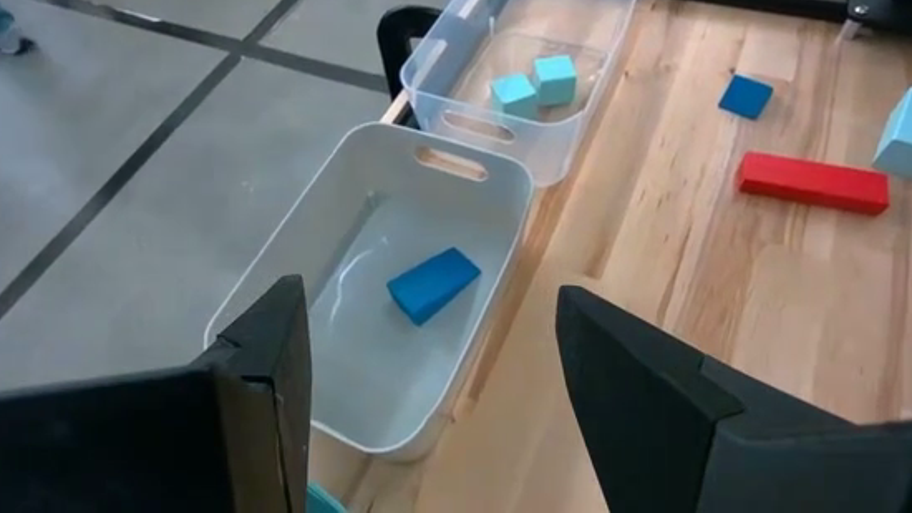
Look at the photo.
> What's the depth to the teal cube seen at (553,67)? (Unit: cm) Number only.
45.4
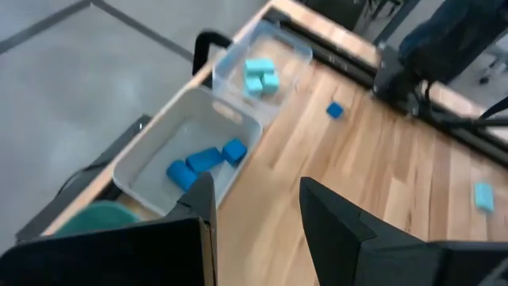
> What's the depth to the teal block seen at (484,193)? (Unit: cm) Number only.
54.6
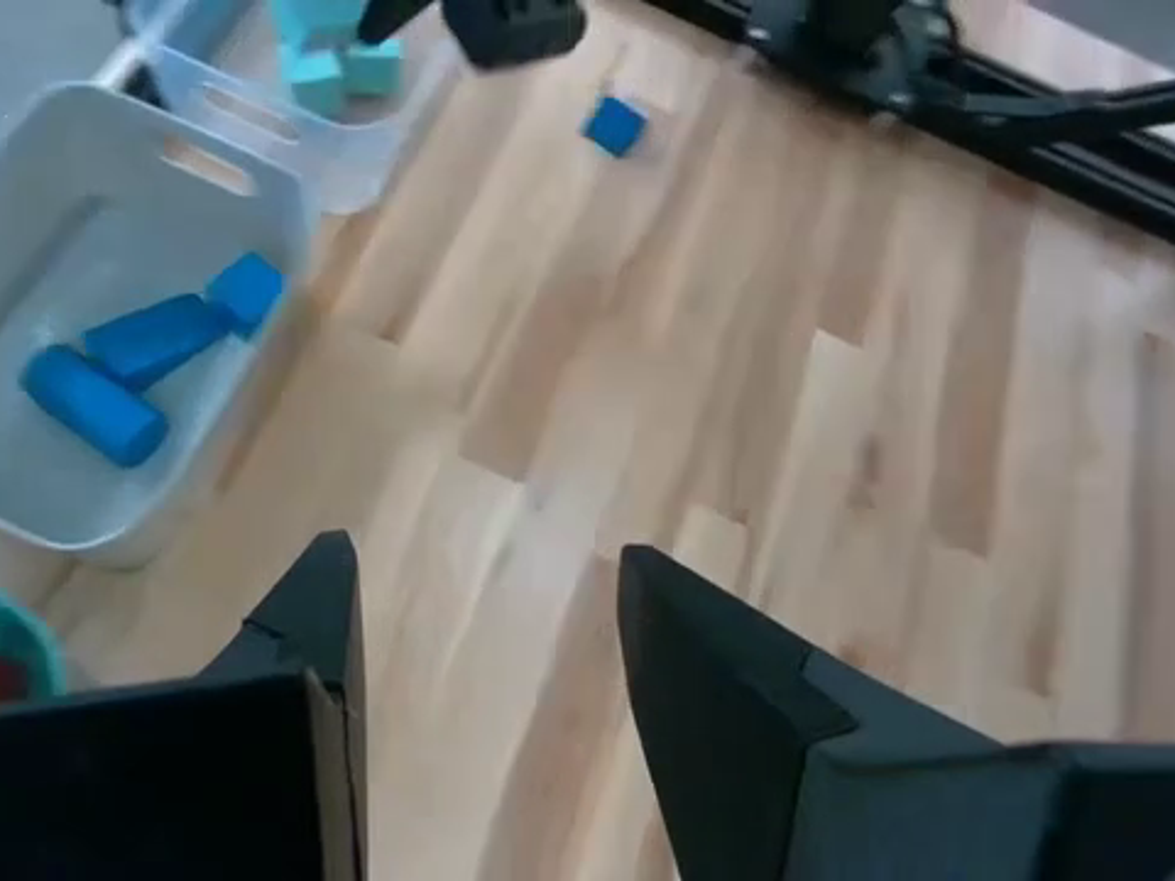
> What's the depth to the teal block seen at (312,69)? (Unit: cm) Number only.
44.6
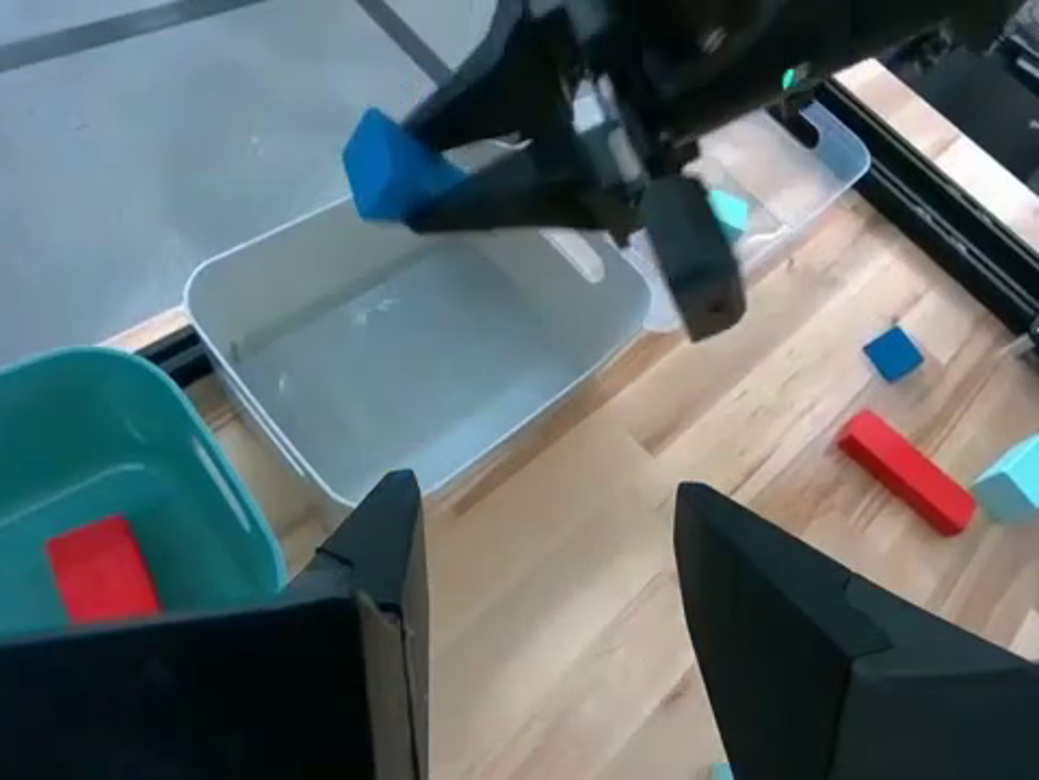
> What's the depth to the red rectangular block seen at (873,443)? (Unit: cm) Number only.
43.9
